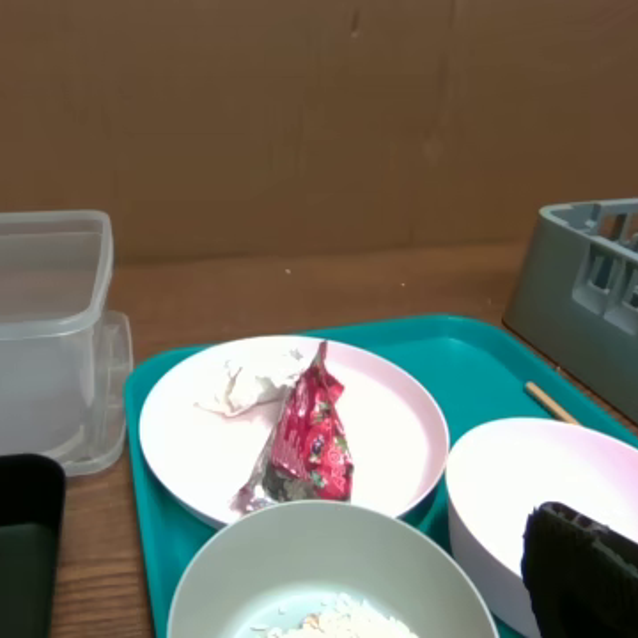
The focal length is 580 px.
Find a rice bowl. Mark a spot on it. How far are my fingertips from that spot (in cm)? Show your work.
Where the fingertips would meet: at (245, 524), depth ≈ 9.5 cm
Rice bowl: at (302, 567), depth ≈ 26.7 cm
Forward = object depth - fingertip depth = 26.7 - 9.5 = 17.2 cm
Right of the fingertips ≈ 2.5 cm
Down from the fingertips ≈ 8.1 cm
Straight-line distance = √(forward² + right² + down²) = √(17.2² + 2.5² + 8.1²) = 19.2 cm
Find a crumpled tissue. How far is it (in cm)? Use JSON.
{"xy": [241, 385], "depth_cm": 37.4}
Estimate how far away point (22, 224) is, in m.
0.42
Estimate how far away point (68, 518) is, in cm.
31.4
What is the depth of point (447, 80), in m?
0.58
